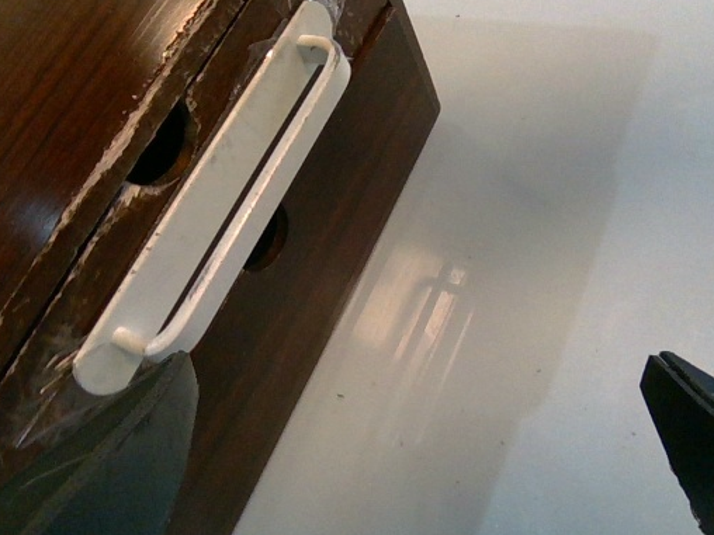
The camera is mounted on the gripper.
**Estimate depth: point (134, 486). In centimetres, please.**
8.0

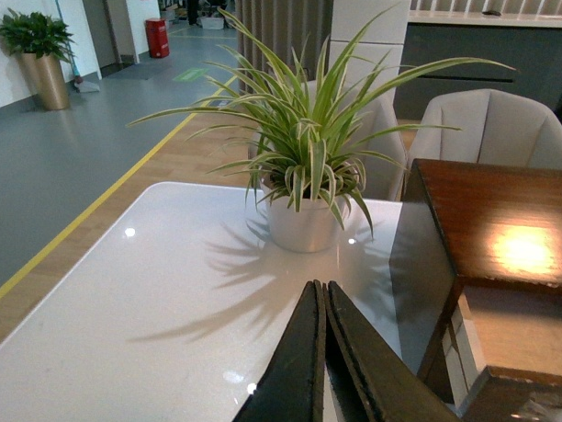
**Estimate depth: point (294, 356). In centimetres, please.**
6.9

